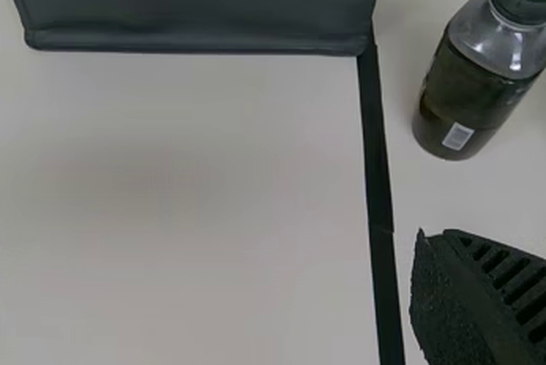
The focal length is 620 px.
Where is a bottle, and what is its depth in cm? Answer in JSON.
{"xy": [504, 37], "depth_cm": 39.1}
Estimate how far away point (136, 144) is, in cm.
50.8
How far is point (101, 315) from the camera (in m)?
0.45
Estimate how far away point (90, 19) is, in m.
0.52
